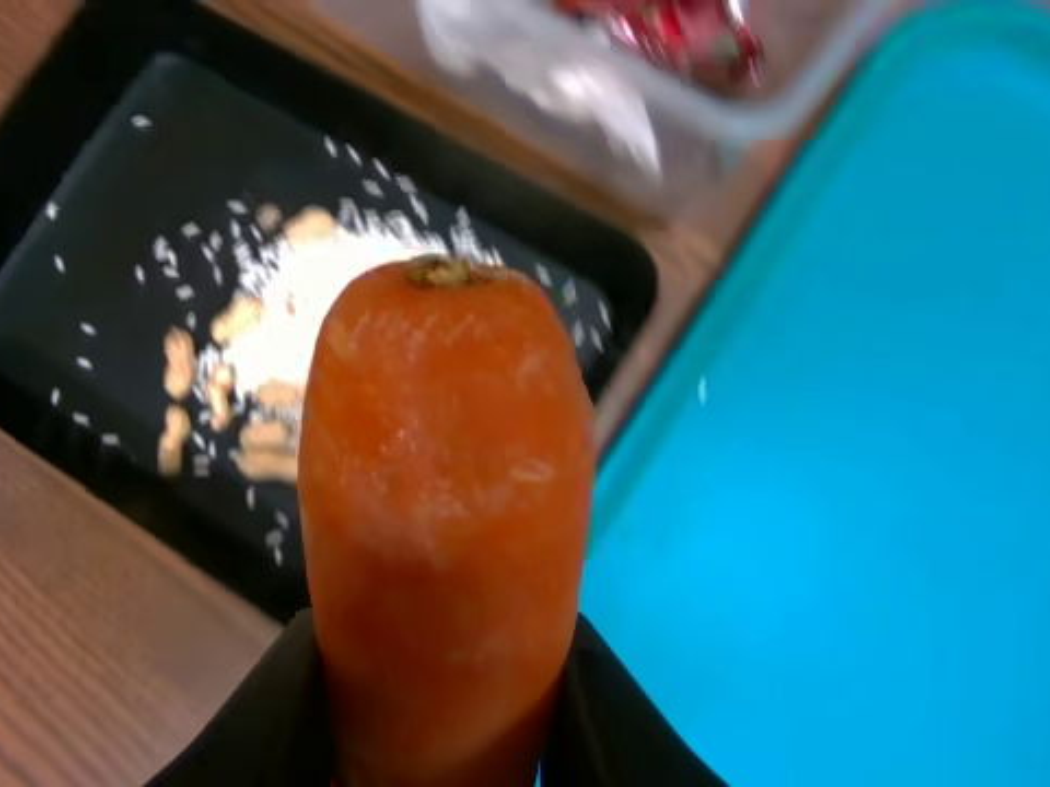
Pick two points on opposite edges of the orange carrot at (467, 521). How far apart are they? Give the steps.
Real size ≈ 3.1 cm
Endpoints: (302, 521), (589, 521)
Size in pixels = 589 - 302 = 287 px
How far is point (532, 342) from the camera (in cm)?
7.1
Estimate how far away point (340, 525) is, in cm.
7.2
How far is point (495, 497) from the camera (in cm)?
6.8
